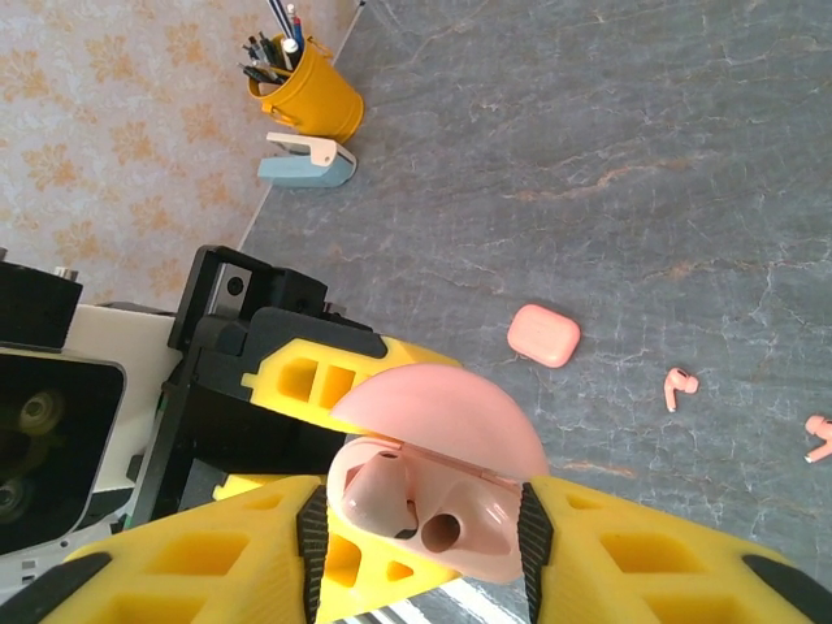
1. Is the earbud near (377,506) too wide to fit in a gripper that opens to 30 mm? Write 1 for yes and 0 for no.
0
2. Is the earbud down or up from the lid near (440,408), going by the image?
Down
